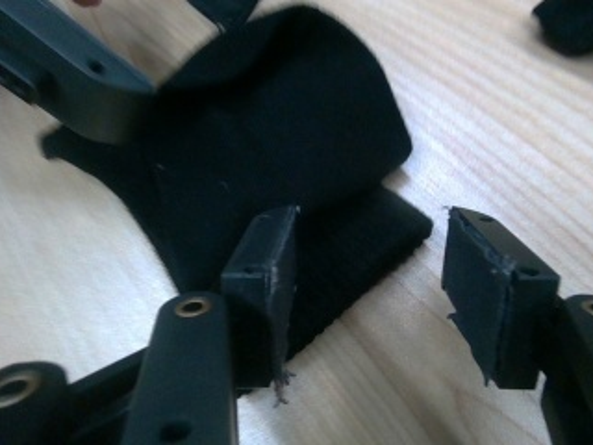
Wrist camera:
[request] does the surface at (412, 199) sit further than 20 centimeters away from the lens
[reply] No.
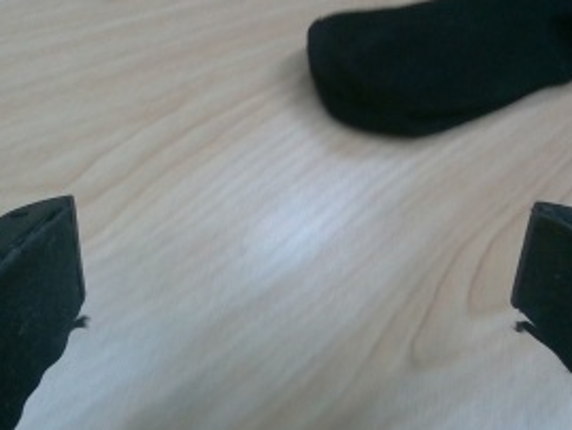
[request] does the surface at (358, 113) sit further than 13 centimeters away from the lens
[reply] Yes.
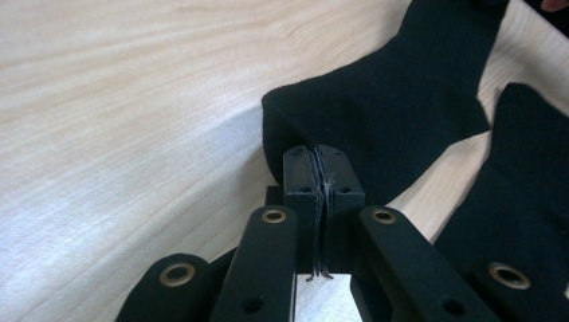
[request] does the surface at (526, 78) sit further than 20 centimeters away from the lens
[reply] Yes.
